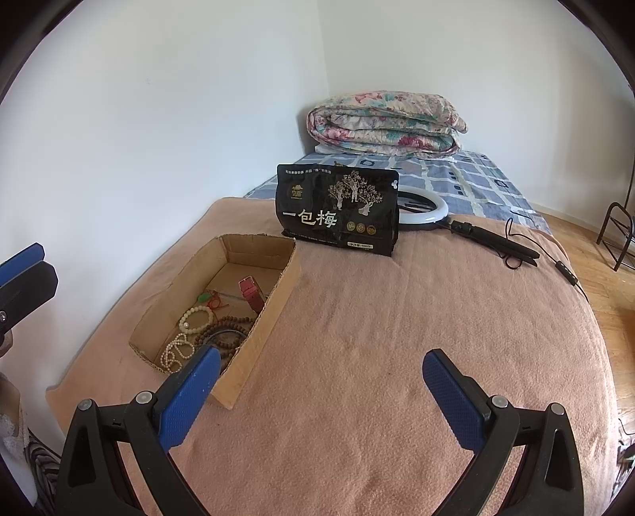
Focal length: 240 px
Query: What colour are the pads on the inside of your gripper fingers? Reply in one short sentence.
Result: The pads are blue.
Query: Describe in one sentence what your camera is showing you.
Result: A bed with a pinkish-brown blanket holds an open cardboard box of beaded jewellery, a black printed bag and a white ring-shaped device with a cable, with a folded floral quilt at the far end and gripper fingers in the foreground.
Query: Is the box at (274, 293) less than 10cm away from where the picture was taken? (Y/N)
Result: N.
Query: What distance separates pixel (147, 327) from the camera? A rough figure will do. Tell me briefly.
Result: Looks like 28cm.
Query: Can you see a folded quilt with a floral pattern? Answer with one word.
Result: Yes
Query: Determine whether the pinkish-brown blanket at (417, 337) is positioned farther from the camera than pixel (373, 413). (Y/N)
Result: Y.
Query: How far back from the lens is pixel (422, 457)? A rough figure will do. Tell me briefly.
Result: About 18cm.
